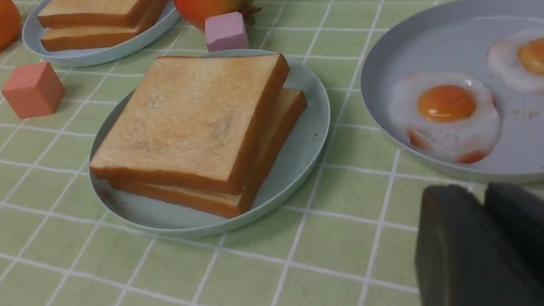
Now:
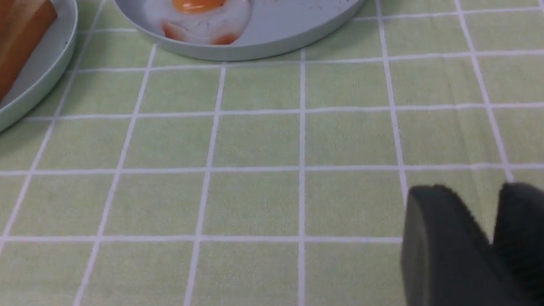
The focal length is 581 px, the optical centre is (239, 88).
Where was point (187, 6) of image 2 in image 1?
[432, 112]
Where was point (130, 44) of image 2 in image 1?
[374, 144]
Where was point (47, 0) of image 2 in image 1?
[301, 92]
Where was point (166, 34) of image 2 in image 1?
[412, 141]
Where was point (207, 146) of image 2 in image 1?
hidden
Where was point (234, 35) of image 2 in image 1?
[483, 152]
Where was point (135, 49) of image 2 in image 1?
[379, 150]
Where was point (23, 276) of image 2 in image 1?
out of view
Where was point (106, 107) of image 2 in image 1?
[354, 208]
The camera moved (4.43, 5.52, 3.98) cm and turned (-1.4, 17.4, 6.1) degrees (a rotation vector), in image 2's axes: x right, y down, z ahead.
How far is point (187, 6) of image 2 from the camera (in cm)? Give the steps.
In image 1: (432, 112)
Lens distortion: small
With the camera's turn undone = (432, 112) rotated by (1.4, -17.4, -6.1) degrees = (250, 86)
Disparity in y = 86 - 6 = 80 px
Pixels from centre = 86 - 88 = -2 px
Depth = (focal length * move down - pixels from centre * move ahead) / disparity = (581 * 5.52 - (-2) * 3.98) / 80 = (3207.12 - (-7.96)) / 80 = 3215.08 / 80 = 40.2 cm
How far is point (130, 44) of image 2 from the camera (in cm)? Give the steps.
In image 1: (374, 144)
Lens distortion: small
With the camera's turn undone = (374, 144) rotated by (1.4, -17.4, -6.1) degrees = (200, 123)
Disparity in y = 123 - 44 = 79 px
Pixels from centre = 123 - 88 = 35 px
Depth = (focal length * move down - pixels from centre * move ahead) / disparity = (581 * 5.52 - 35 * 3.98) / 79 = (3207.12 - 139.3) / 79 = 3067.82 / 79 = 38.8 cm
